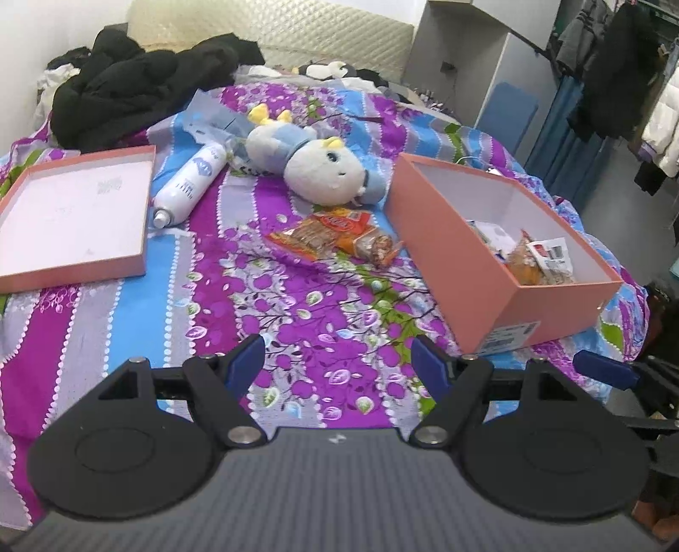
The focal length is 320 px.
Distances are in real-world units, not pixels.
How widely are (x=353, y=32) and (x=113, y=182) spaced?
73.29 inches

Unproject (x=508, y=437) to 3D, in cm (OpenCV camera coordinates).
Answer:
(3.6, 3.7, 5.3)

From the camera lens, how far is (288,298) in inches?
14.65

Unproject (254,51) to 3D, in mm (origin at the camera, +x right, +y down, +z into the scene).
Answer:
(-329, -843, 1003)

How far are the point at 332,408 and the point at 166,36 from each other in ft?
6.817

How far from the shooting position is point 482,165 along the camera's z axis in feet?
3.089

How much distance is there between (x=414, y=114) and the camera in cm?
85.4

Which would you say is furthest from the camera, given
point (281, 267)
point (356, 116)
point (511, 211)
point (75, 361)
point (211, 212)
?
point (356, 116)

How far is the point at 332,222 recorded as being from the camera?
1.631 ft

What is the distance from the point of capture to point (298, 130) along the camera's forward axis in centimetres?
53.1

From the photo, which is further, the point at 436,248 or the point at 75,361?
the point at 436,248

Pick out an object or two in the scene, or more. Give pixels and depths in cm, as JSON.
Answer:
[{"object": "bed", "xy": [140, 323], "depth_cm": 28.1}]

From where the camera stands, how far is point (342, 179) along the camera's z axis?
19.59 inches

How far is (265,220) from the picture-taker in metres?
0.473

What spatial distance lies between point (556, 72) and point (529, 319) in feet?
8.347

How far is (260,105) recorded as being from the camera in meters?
0.526

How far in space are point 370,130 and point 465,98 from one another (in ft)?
5.438

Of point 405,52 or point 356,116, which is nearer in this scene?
point 356,116
